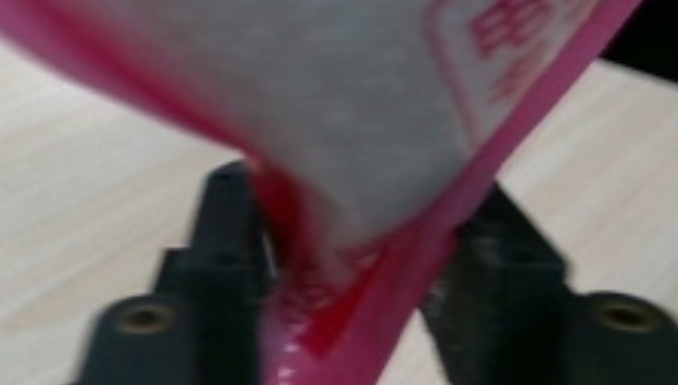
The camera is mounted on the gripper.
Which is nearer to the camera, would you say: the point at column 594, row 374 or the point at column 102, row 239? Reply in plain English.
The point at column 594, row 374 is nearer.
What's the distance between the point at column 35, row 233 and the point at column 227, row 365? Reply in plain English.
About 15.7 centimeters.
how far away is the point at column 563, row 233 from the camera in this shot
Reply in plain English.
21.6 centimeters, roughly.
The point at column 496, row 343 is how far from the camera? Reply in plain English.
7.8 centimeters from the camera.
